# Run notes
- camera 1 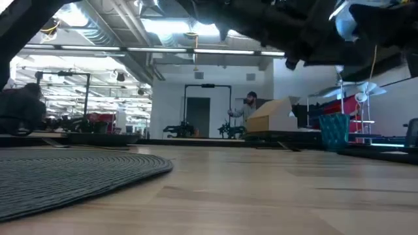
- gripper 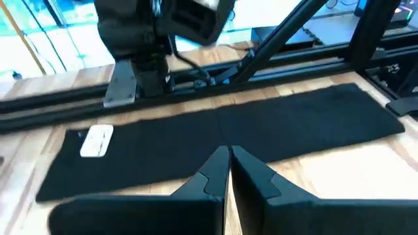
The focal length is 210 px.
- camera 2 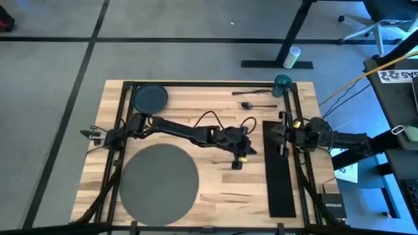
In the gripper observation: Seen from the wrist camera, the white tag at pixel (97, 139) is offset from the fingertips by 7.1 in left.
